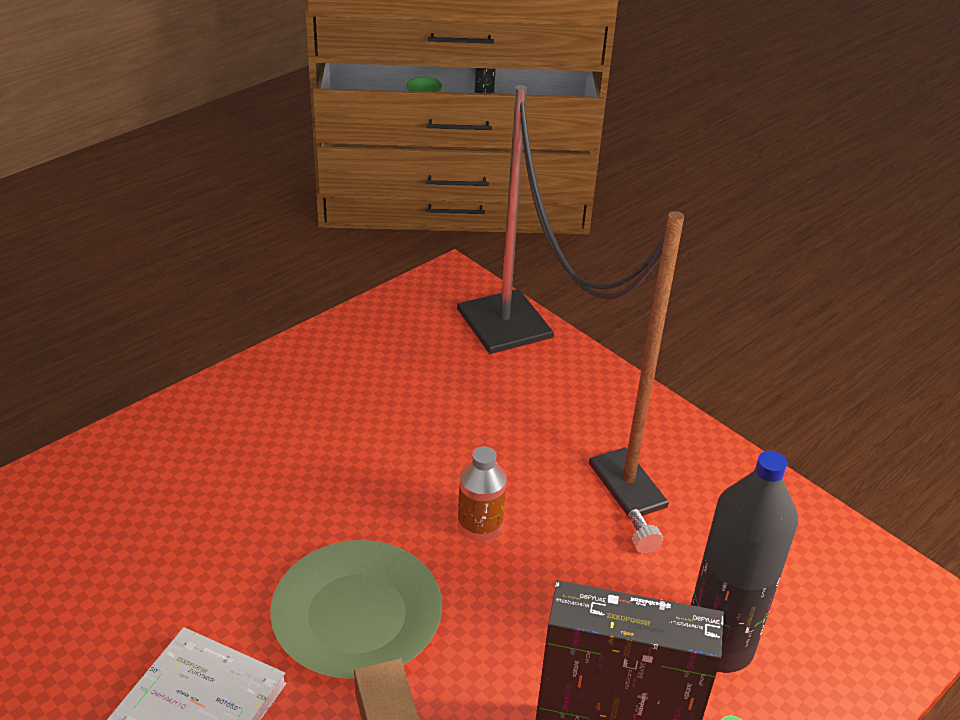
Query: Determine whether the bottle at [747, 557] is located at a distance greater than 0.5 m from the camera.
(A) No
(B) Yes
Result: (B) Yes
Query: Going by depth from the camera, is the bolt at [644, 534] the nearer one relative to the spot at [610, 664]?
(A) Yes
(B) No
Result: (B) No
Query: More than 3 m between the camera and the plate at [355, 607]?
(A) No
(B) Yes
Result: (A) No
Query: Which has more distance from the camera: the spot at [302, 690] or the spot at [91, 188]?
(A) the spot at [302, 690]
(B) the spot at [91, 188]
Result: (B) the spot at [91, 188]
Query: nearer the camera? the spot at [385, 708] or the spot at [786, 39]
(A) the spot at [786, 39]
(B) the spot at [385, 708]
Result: (B) the spot at [385, 708]
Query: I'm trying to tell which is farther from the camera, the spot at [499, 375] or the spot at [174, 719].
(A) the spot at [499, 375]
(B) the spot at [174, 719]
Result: (A) the spot at [499, 375]
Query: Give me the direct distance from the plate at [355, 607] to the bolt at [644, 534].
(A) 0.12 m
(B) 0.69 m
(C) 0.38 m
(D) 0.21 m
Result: (C) 0.38 m
